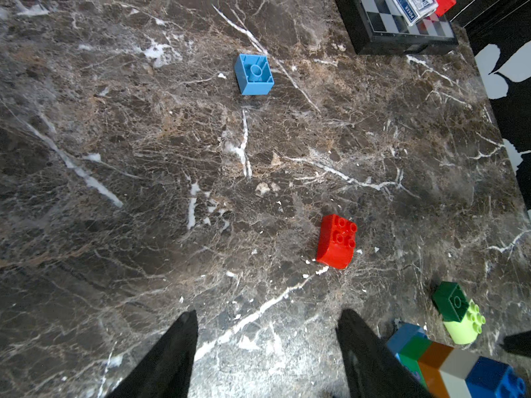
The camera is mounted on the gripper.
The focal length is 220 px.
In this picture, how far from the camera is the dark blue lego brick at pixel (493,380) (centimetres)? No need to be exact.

17

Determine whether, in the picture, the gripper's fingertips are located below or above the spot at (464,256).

below

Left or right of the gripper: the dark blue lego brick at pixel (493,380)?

right

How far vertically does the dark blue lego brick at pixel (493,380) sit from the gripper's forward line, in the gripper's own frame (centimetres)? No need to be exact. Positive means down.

11

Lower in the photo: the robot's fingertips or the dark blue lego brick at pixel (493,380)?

the dark blue lego brick at pixel (493,380)

